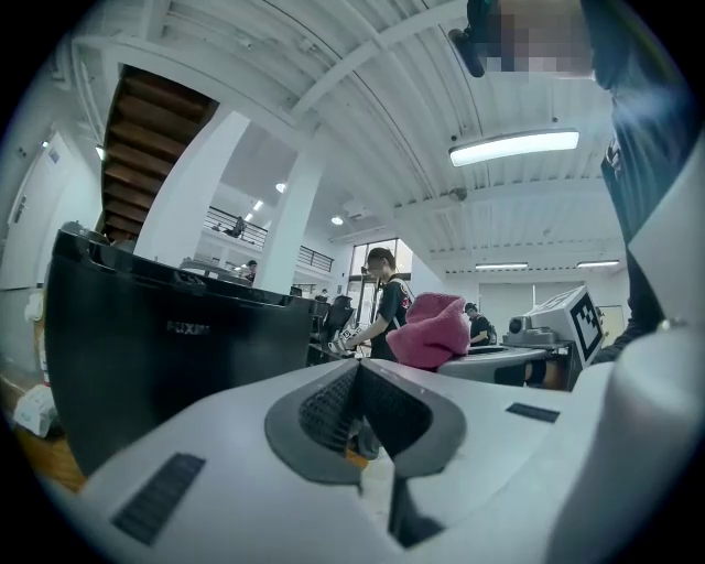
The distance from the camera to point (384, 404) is 7.7 cm.
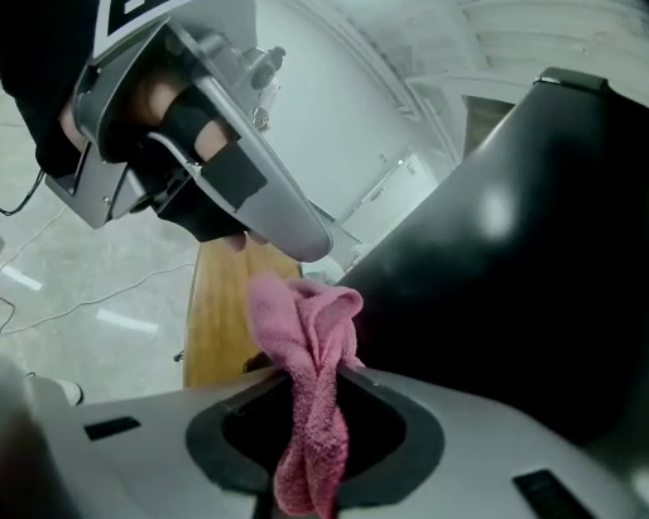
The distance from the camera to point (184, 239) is 130.1 cm.
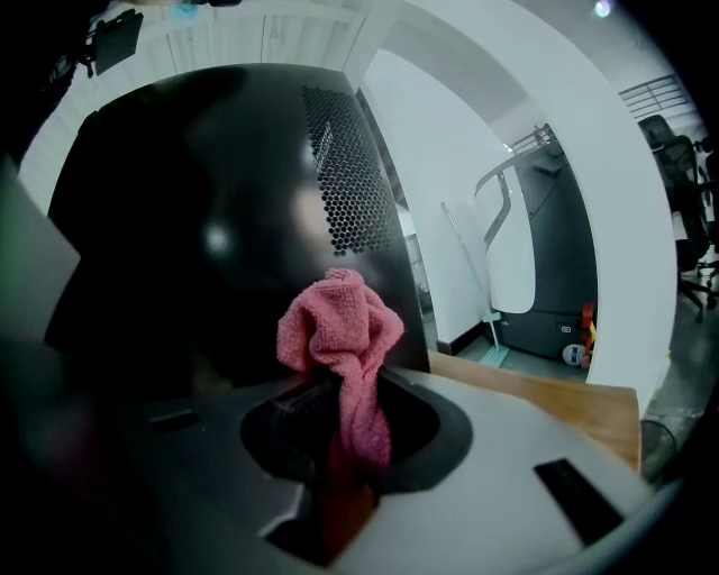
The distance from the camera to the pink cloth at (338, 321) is 9.6 cm.
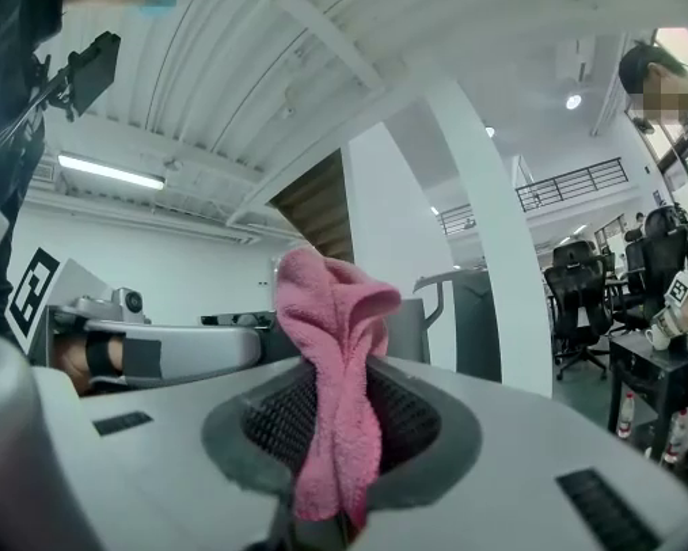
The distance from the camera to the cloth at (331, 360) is 9.6 cm.
